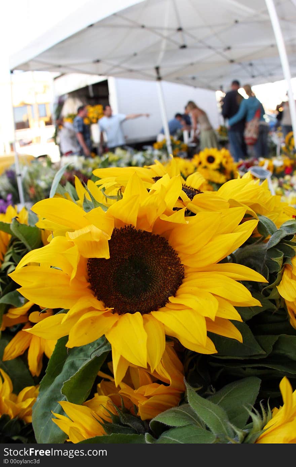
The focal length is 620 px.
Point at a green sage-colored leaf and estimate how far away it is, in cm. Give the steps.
Pixel: (54, 386)
Edges: (38, 442), (76, 347)
Apparent size = sqrt((76 - 38)**2 + (442 - 347)**2) = 102 px
True size ~ 7.7 cm
Depth = focal length * true size / apparent size = 620 * 7.7 / 102 = 46.8 cm
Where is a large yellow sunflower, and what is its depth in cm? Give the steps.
Pixel: (139, 274)
Edges: (11, 276), (262, 276)
Apparent size = 262 - 11 = 251 px
True size ~ 17.8 cm
Depth = focal length * true size / apparent size = 620 * 17.8 / 251 = 44.0 cm
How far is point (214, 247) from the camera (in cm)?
44.7
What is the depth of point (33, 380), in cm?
55.0
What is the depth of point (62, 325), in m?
0.430
